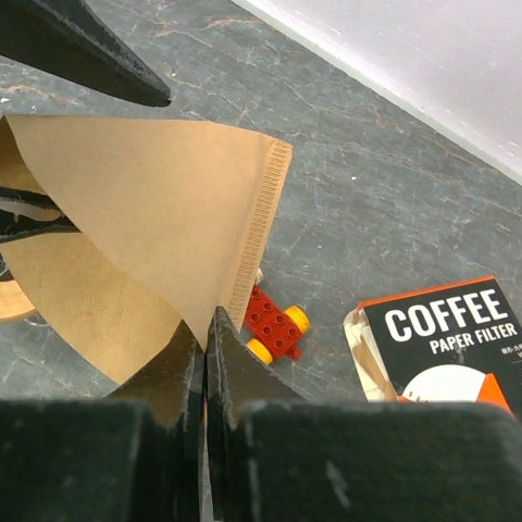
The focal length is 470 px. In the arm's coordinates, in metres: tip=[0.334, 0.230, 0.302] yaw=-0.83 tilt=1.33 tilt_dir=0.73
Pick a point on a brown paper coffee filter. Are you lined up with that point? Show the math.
Brown paper coffee filter: at (164, 185)
Spot straight below the gripper: (207, 315)
Error right in the image ≈ -0.012 m
Error up in the image ≈ 0.021 m
Image right, in the arm's axes = (cos(yaw), sin(yaw)) = (cos(-0.83), sin(-0.83)) = (0.675, -0.738)
Image up, in the arm's axes = (-sin(yaw), cos(yaw)) = (0.738, 0.675)
Move = error right * image right + error up * image up = -0.012 * (0.675, -0.738) + 0.021 * (0.738, 0.675) = (0.007, 0.023) m
Target = tip + move = (0.334, 0.230) + (0.007, 0.023) = (0.341, 0.253) m
Distance to move = sqrt(0.007^2 + 0.023^2) = 0.024 m
Lined up (within 0.02 m)? 0.024 >= 0.02, so no
